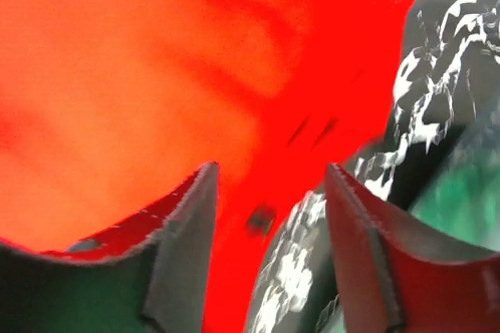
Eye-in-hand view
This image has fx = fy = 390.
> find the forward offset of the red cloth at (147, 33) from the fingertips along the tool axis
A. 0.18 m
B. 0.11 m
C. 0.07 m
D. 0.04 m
C. 0.07 m
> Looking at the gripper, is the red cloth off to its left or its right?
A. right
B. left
B. left
